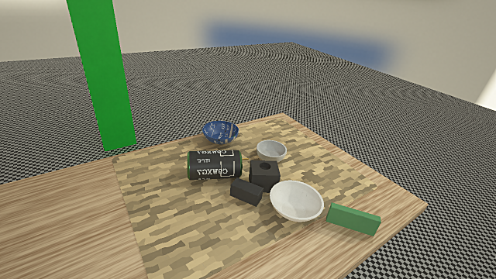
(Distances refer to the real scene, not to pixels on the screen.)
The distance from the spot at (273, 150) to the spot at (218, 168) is 20.7 cm.
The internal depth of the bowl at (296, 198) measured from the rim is 3.4 cm.
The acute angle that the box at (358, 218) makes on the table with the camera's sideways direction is 19 degrees.
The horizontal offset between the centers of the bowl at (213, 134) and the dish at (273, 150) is 15.6 cm.
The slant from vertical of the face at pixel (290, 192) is 41 degrees.
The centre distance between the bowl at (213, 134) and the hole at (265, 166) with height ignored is 20.7 cm.
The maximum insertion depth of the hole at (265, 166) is 1.2 cm.
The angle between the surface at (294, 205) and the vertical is 89 degrees.
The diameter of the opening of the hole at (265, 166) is 2.6 cm.
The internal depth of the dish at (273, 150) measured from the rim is 2.6 cm.
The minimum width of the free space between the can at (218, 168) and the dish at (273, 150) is 6.1 cm.
